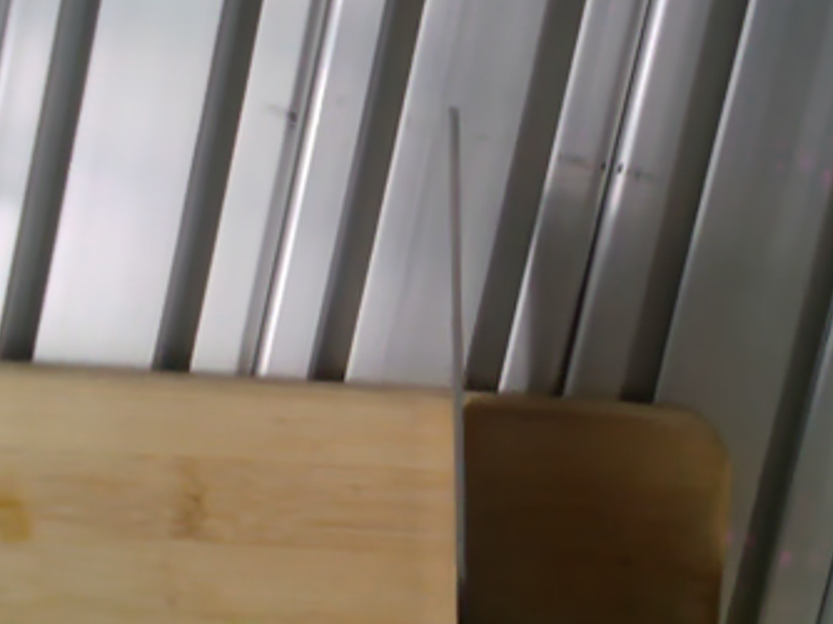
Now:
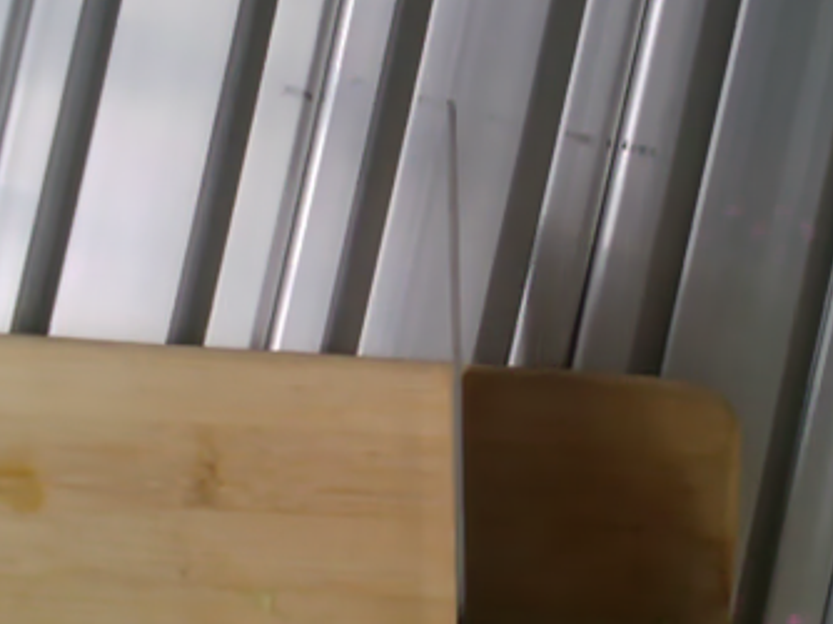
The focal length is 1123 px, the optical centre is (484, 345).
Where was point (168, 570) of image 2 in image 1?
[156, 599]
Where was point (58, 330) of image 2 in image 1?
[42, 353]
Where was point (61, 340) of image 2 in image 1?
[44, 369]
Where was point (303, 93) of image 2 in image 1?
[287, 113]
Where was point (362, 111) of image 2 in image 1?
[349, 128]
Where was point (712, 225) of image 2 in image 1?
[710, 249]
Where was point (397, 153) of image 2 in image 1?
[385, 173]
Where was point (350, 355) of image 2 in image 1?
[338, 382]
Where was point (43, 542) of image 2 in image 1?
[32, 572]
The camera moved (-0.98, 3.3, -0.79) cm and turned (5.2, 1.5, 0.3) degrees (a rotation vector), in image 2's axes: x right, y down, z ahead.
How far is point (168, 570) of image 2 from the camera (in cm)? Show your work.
Match in image 1: (156, 599)
Lens distortion: small
Without the rotation = (156, 599) rotated by (-5.2, -1.5, -0.3) degrees = (117, 713)
Parallax in y = 713 - 570 = 143 px
Pixels from centre = 713 - 345 = 368 px
Depth = (focal length * move down - pixels from centre * move ahead) / parallax = (1123 * 3.3 - 368 * (-0.79)) / 143 = (3705.9 - (-290.72)) / 143 = 3996.62 / 143 = 27.9 cm
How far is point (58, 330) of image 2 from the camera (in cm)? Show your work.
Match in image 1: (42, 353)
Lens distortion: small
Without the rotation = (42, 353) rotated by (-5.2, -1.5, -0.3) degrees = (6, 458)
Parallax in y = 458 - 330 = 128 px
Pixels from centre = 458 - 345 = 113 px
Depth = (focal length * move down - pixels from centre * move ahead) / parallax = (1123 * 3.3 - 113 * (-0.79)) / 128 = (3705.9 - (-89.27)) / 128 = 3795.17 / 128 = 29.6 cm
